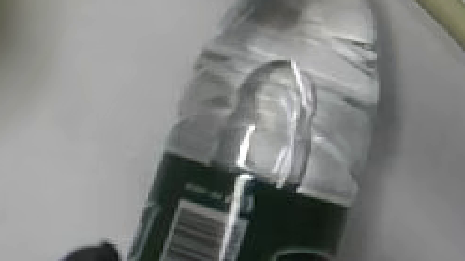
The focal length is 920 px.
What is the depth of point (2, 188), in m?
0.307
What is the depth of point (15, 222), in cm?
30.5
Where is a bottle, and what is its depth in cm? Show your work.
Pixel: (257, 248)
Opposite edges: (164, 154), (351, 209)
Apparent span = √((351 − 164)² + (209 − 154)²) = 195 px
True span ≈ 5.6 cm
Distance = focal length × true span ÷ apparent span = 920 × 5.6 ÷ 195 = 26.4 cm
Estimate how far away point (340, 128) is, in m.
0.266
